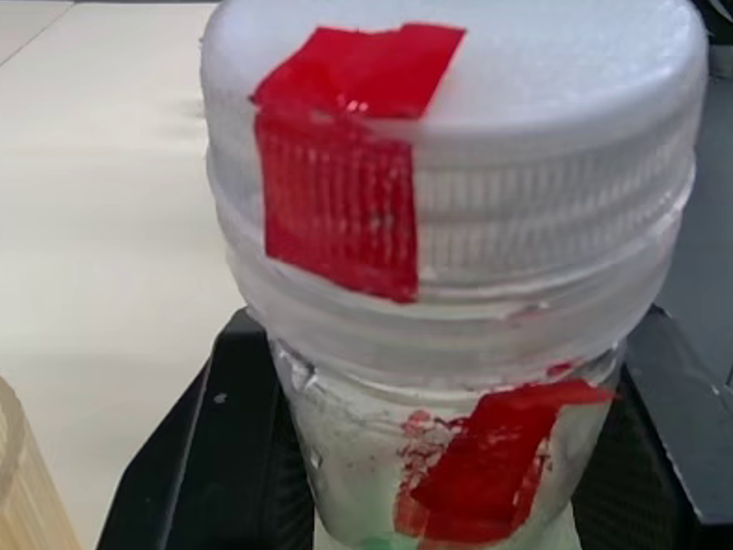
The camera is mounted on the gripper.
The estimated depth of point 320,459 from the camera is 0.07 m.
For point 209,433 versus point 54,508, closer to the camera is point 209,433.
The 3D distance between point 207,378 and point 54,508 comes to 0.13 m.
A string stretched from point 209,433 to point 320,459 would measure 0.01 m.
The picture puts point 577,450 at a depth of 0.06 m.
